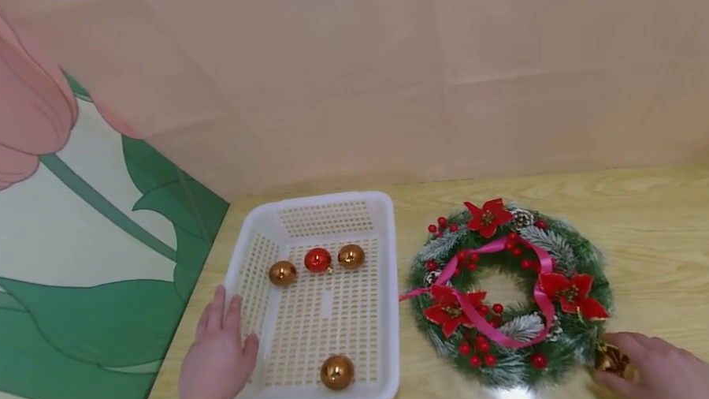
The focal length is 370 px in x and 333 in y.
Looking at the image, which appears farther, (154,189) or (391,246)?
(154,189)

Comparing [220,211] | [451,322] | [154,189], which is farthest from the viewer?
[220,211]

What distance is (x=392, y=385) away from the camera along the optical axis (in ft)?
1.506

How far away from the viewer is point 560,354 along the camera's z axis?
18.45 inches

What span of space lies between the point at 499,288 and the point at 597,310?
14.3 cm

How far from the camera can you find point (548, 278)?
19.77 inches

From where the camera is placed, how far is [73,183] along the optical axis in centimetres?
54.8

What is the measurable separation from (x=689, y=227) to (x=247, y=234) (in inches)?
29.00

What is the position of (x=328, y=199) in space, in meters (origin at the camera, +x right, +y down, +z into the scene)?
(-0.044, -0.001, 0.655)

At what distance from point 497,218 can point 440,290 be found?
0.538 feet

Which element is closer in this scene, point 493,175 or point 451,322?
point 451,322

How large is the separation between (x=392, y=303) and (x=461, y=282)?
0.499 ft

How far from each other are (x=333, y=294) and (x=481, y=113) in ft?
1.361

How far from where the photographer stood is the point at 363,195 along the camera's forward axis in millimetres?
651

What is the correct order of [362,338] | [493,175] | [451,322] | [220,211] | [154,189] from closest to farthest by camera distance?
1. [451,322]
2. [362,338]
3. [154,189]
4. [493,175]
5. [220,211]

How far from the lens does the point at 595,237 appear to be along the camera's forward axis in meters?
0.603

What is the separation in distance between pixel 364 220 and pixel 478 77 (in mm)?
338

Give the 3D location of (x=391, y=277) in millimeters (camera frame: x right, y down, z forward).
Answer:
(54, 123, 544)

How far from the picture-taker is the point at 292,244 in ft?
2.435

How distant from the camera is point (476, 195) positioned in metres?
0.724

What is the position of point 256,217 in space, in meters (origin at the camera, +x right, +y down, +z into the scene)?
(-0.171, 0.034, 0.679)

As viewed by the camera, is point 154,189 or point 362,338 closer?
point 362,338

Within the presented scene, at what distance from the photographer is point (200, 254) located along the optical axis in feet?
2.523
